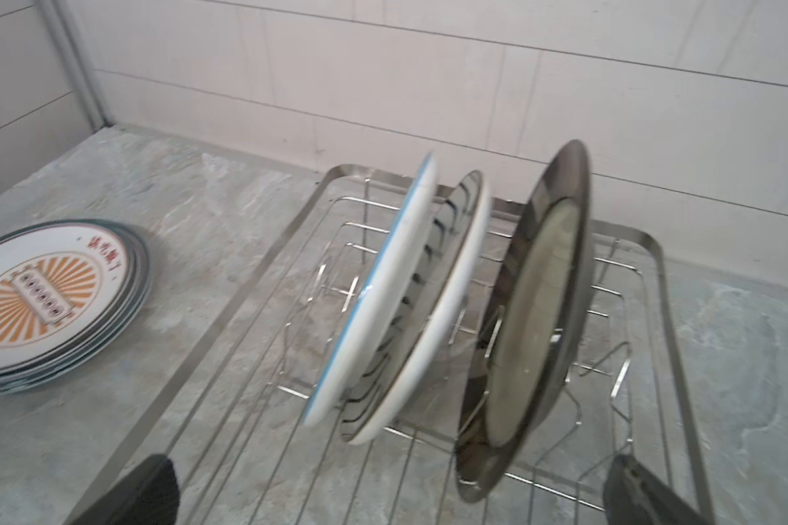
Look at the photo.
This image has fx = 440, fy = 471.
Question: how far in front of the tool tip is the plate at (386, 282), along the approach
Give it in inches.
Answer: The plate at (386, 282): 5.5 in.

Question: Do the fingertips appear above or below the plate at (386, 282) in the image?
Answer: The fingertips appear below the plate at (386, 282) in the image.

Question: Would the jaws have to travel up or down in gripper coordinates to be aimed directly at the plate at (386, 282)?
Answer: You'd move down.

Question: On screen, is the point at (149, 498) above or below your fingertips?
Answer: In the 2D image, the point at (149, 498) is below the fingertips.

